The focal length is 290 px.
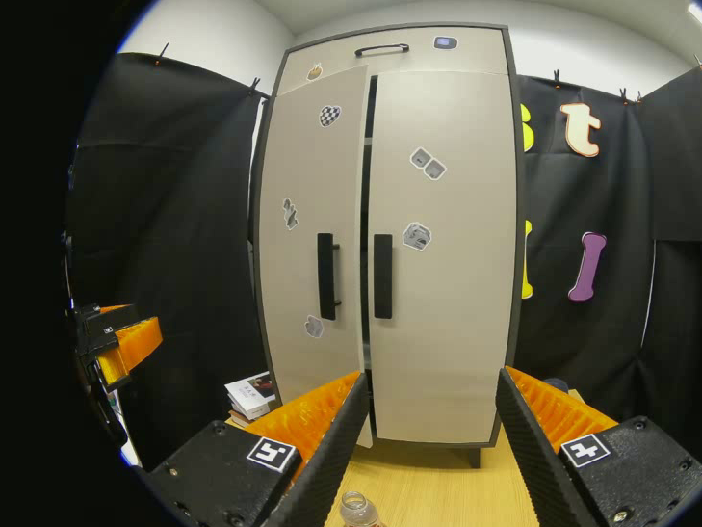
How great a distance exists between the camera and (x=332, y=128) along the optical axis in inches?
17.86

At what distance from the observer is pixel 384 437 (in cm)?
47.6

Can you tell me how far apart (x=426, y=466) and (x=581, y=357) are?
33.29 inches

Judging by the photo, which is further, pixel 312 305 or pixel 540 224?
pixel 540 224

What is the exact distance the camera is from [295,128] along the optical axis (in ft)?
1.630

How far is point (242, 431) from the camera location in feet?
0.265

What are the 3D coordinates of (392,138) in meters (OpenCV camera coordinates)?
(0.054, -0.227, 0.423)

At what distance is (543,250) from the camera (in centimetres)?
87.7

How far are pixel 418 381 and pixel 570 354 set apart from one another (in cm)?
86.1

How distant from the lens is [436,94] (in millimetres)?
402

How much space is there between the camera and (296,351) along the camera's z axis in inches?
20.43

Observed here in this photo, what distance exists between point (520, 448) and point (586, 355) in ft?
3.909

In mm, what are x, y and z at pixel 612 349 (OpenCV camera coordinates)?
(1058, 410, 779)

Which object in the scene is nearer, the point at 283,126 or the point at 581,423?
the point at 581,423

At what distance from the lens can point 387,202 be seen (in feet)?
1.418

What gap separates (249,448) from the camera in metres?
0.070

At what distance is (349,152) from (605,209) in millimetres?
1026

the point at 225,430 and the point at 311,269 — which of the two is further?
the point at 311,269

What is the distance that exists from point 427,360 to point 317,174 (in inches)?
15.59

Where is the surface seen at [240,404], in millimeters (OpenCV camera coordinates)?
(-328, 408, 644)

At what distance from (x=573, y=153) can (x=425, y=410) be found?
1140 millimetres

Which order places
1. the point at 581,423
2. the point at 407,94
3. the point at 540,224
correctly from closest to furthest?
the point at 581,423 → the point at 407,94 → the point at 540,224

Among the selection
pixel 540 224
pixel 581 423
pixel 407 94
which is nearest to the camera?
pixel 581 423
